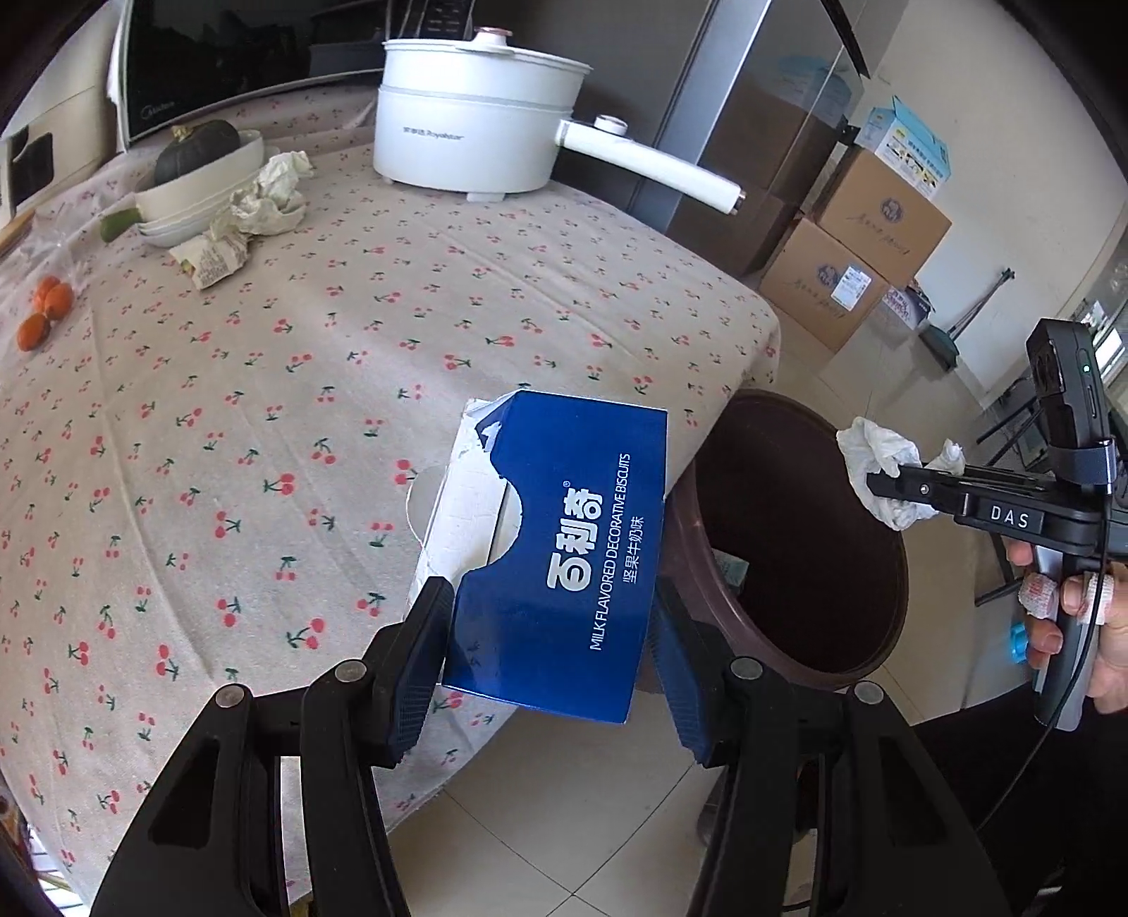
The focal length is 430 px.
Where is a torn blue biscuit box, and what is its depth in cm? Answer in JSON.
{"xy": [546, 517], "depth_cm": 11.0}
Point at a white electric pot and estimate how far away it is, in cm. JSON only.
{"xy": [476, 116], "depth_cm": 30.1}
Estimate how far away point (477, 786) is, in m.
0.365
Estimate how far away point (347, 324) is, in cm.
24.1
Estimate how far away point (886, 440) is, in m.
0.172
